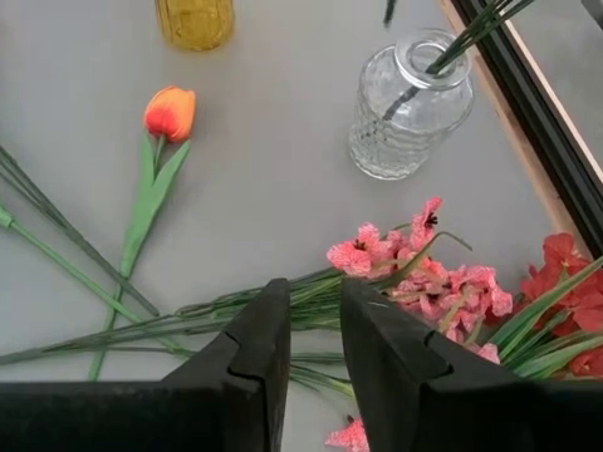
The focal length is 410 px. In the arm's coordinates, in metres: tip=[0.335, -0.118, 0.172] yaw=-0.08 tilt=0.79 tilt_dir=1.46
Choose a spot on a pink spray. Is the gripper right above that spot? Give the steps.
Pink spray: at (422, 270)
Going straight down, the gripper lands at: (283, 367)
Gap right in the picture ≈ 0.092 m
Gap up in the picture ≈ 0.059 m
Picture right, in the arm's axes = (cos(yaw), sin(yaw)) = (cos(-0.08), sin(-0.08)) = (0.997, -0.080)
Picture up, in the arm's axes = (-sin(yaw), cos(yaw)) = (0.080, 0.997)
Move = gap right × picture right + gap up × picture up = 0.092 × (0.997, -0.080) + 0.059 × (0.080, 0.997) = (0.096, 0.051) m
Goal = tip + move = (0.335, -0.118) + (0.096, 0.051) = (0.431, -0.067) m
Distance to move = √(0.096² + 0.051²) = 0.109 m
Lined up (within 0.02 m)? 0.109 ≥ 0.02, so no
